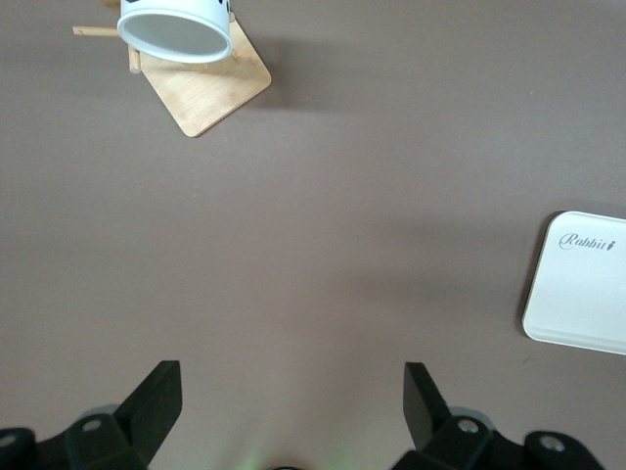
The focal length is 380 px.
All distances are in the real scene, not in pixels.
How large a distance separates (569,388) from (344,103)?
2.032ft

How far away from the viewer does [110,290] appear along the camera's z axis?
2.116ft

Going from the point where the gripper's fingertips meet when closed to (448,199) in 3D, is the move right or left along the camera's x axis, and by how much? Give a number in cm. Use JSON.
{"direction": "right", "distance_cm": 22.1}

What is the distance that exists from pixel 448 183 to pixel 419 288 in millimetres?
177

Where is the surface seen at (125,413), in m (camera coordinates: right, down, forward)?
(-0.058, 0.053, 0.115)

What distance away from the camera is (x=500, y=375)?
65.4 cm

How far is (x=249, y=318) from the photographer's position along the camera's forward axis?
64.7 cm

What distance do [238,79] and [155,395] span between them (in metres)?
0.53

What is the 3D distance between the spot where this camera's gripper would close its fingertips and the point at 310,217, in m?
0.46

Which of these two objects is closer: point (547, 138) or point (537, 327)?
point (547, 138)

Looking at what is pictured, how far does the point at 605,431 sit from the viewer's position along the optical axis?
0.67 m

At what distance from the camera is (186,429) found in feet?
2.27

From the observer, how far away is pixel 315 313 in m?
0.64

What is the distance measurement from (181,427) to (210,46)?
0.64m

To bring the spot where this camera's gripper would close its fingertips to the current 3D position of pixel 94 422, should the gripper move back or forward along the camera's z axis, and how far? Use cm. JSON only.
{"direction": "back", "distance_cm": 6.0}

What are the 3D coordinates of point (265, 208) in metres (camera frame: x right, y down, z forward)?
(-0.081, -0.050, 0.612)

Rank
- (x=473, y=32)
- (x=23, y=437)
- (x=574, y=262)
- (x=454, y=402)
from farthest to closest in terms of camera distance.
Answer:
(x=454, y=402), (x=574, y=262), (x=473, y=32), (x=23, y=437)

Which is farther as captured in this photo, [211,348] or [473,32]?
[211,348]

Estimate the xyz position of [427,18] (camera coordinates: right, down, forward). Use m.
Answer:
(0.165, -0.326, 0.555)

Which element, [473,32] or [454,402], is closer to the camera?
[473,32]

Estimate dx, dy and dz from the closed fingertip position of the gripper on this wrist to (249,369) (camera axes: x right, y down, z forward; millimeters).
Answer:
(-106, 167, 501)

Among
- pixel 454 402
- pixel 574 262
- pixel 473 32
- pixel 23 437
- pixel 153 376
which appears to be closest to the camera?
pixel 23 437

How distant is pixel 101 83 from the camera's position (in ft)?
1.92

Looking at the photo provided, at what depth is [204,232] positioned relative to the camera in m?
0.62

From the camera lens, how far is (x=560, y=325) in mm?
629

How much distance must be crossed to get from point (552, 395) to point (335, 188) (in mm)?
524

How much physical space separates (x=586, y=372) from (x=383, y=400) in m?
0.35
